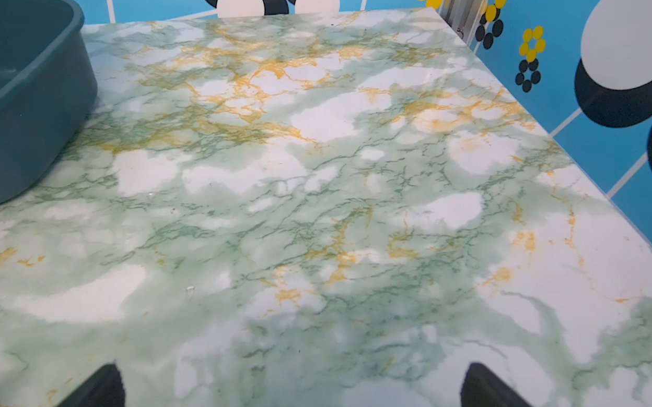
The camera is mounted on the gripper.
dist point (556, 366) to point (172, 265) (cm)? approximately 20.1 cm
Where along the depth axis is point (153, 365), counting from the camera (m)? approximately 0.160 m
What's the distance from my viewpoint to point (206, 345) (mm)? approximately 169 mm
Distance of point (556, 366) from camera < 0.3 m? yes
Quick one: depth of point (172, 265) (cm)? approximately 19.0 cm
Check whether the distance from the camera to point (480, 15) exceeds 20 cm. yes
